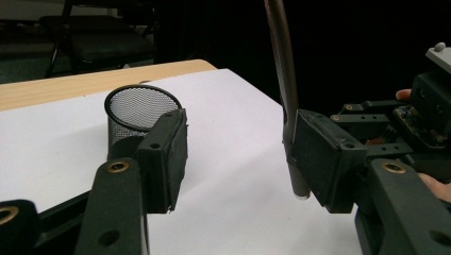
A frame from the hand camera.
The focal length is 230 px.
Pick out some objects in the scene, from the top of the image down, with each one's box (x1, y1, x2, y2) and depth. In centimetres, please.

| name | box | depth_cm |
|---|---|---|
| black folding chair | [39, 0, 155, 78] | 97.1 |
| white paper sheet | [0, 69, 362, 255] | 34.2 |
| black mesh pen holder | [104, 85, 182, 160] | 31.6 |

